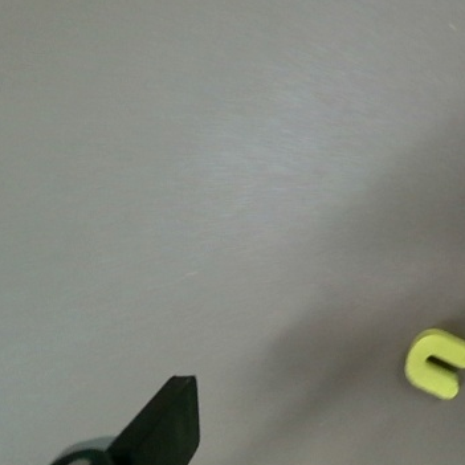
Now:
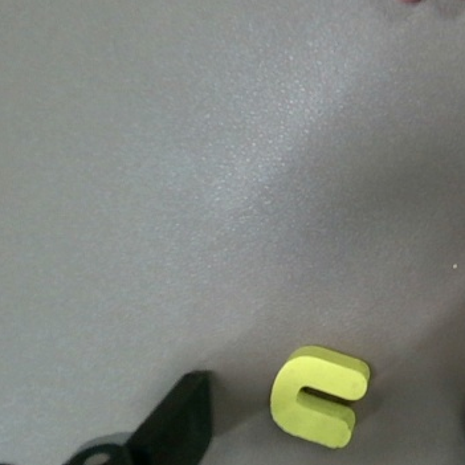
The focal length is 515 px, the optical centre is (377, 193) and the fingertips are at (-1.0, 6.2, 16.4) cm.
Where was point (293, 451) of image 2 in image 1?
[407, 398]
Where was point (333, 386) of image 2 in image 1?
[451, 357]
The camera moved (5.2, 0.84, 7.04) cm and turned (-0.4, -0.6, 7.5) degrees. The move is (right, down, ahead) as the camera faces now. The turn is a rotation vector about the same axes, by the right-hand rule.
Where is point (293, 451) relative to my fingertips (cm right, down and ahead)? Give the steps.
Match in image 1: (407, 398)
Lens distortion: small
Without the rotation = (407, 398) rotated by (0.4, 0.6, -7.5) degrees = (439, 388)
Shift in x = 439 − 293 = 146 px
Pixels from centre = 439 − 377 = 62 px
Depth = (focal length × move right − pixels from centre × move ahead) / shift = (515 × 5.2 − 62 × 7.04) / 146 = (2678 − 436.48) / 146 = 2241.52 / 146 = 15.4 cm
Right of the camera = (x − centre x) × depth / focal length = (293 − 377) × 15.4 / 515 = -2.5 cm
Down from the camera = (y − centre y) × depth / focal length = (451 − 193) × 15.4 / 515 = 7.7 cm
Offset = (right, down, depth) − fingertips = (-2.5, 7.7, 15.4) − (-1.0, 6.2, 16.4) = (-1.5, 1.5, -1.0) cm
Between the fingers? maybe
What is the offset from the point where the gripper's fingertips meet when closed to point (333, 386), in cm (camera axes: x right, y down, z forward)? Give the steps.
Match in image 1: (451, 357)
Lens distortion: small
Without the rotation = (451, 357) rotated by (0.4, 0.6, -7.5) degrees = (477, 342)
Shift in x = 477 − 333 = 144 px
Pixels from centre = 477 − 377 = 100 px
Depth = (focal length × move right − pixels from centre × move ahead) / shift = (515 × 5.2 − 100 × 7.04) / 144 = (2678 − 704) / 144 = 1974 / 144 = 13.7 cm
Right of the camera = (x − centre x) × depth / focal length = (333 − 377) × 13.7 / 515 = -1.2 cm
Down from the camera = (y − centre y) × depth / focal length = (386 − 193) × 13.7 / 515 = 5.1 cm
Offset = (right, down, depth) − fingertips = (-1.2, 5.1, 13.7) − (-1.0, 6.2, 16.4) = (-0.2, -1.1, -2.7) cm
Between the fingers? maybe
